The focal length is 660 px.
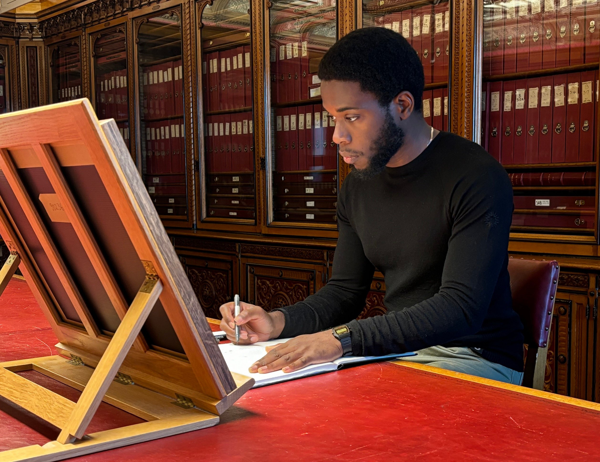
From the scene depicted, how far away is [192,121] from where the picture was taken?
4.18 metres

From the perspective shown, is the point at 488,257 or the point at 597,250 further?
the point at 597,250

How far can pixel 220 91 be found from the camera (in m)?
4.04

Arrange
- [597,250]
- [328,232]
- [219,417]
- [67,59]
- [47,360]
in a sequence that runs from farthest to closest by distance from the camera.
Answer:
[67,59] > [328,232] > [597,250] > [47,360] > [219,417]

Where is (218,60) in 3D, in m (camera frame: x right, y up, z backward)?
(-0.50, 1.04, -4.02)

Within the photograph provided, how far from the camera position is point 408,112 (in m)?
1.50

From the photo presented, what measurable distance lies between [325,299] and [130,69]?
3.43m

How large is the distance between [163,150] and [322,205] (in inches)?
57.2

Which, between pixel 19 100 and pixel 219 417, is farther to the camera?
pixel 19 100

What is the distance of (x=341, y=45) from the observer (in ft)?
4.74

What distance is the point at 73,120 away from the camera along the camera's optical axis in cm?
72

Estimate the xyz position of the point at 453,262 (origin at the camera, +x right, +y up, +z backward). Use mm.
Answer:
(307, -64, -1323)

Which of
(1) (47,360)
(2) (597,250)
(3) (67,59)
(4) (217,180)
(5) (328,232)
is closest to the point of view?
(1) (47,360)

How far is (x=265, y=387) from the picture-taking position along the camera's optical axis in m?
1.03

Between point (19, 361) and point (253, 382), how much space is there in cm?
49

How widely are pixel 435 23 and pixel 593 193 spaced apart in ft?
3.34

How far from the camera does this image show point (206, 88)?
4.13 meters

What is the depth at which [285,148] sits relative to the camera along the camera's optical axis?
3719mm

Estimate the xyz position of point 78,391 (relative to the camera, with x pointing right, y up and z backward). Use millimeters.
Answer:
(-337, -244, -1004)

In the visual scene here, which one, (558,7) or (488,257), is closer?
(488,257)

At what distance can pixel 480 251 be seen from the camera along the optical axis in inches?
51.6

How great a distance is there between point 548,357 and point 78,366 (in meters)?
2.02

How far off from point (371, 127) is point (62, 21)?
4372 mm
